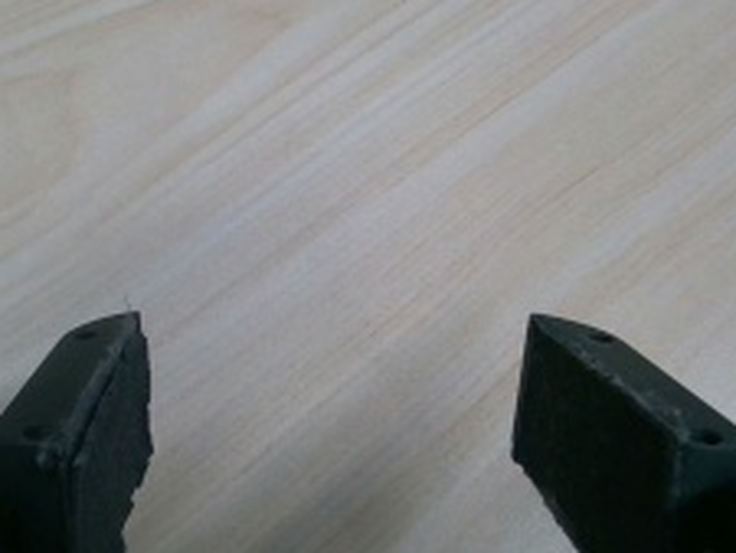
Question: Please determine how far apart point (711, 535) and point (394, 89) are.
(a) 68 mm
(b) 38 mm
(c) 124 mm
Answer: (c)

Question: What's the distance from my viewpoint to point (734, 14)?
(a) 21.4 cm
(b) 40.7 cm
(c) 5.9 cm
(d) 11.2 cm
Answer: (a)

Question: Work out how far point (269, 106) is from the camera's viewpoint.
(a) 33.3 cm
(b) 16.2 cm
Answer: (b)

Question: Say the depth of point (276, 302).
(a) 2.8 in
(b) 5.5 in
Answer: (b)

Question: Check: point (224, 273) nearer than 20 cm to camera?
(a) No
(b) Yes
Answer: (b)

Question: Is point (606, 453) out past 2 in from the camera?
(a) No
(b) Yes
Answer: (b)

